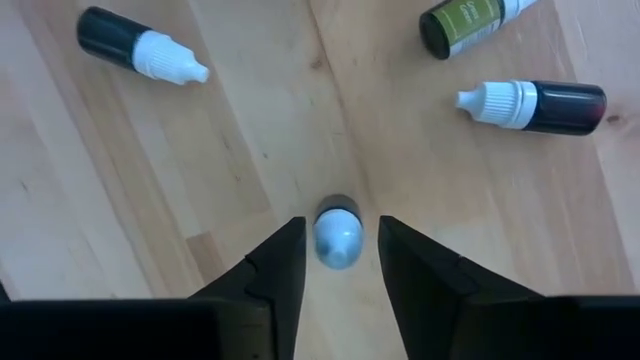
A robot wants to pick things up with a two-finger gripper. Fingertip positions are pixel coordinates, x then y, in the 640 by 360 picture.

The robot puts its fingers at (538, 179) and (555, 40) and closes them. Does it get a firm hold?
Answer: Yes

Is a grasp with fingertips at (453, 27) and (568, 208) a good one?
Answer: No

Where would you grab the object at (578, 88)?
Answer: [[505, 158], [523, 54]]

